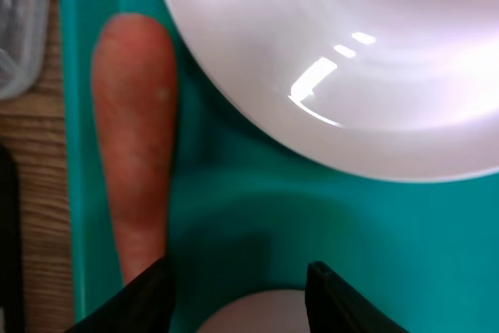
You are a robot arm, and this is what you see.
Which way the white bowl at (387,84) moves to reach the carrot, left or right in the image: left.
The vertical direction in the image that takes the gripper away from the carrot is down.
